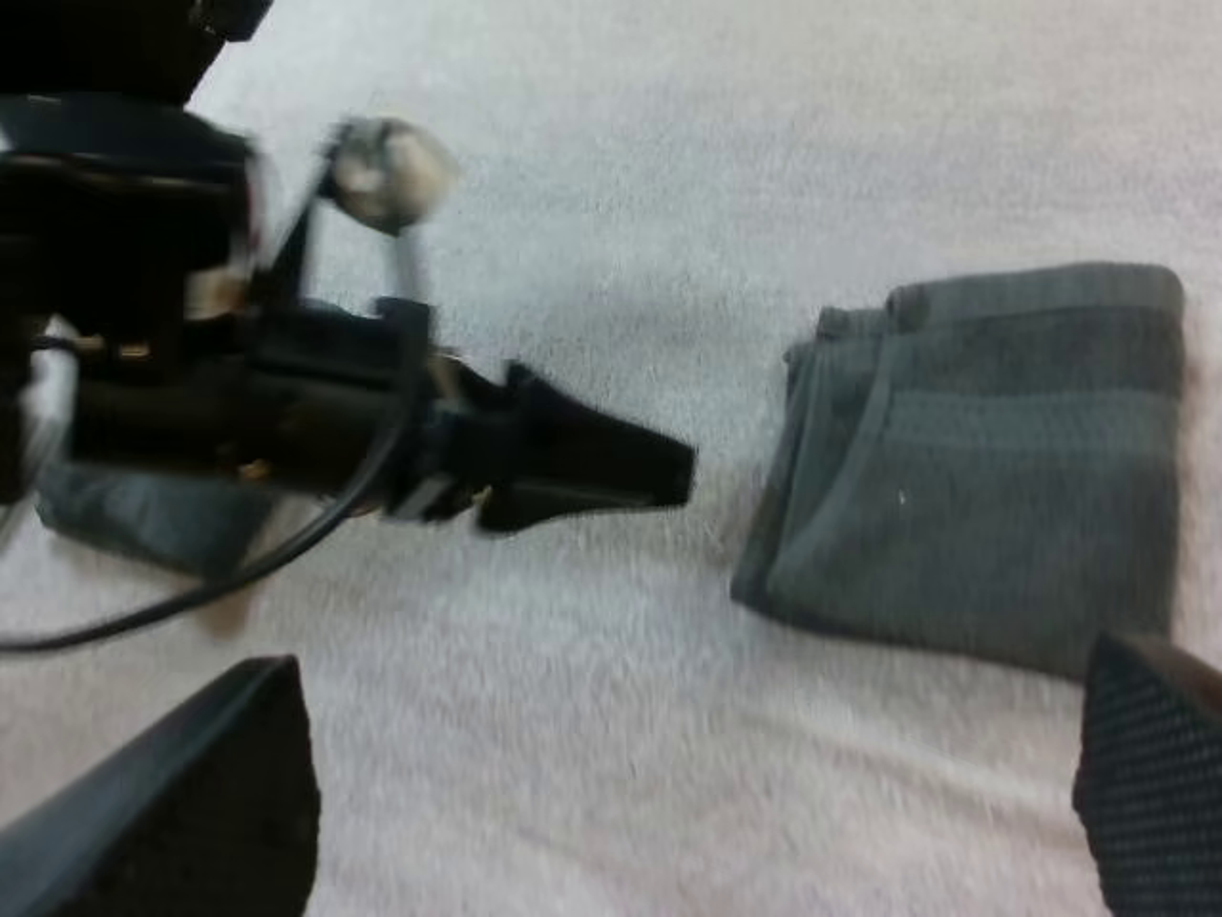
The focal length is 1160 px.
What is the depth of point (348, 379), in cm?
33.3
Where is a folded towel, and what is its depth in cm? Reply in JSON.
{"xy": [993, 478], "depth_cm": 46.8}
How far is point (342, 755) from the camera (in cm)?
52.2
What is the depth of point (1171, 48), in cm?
53.0
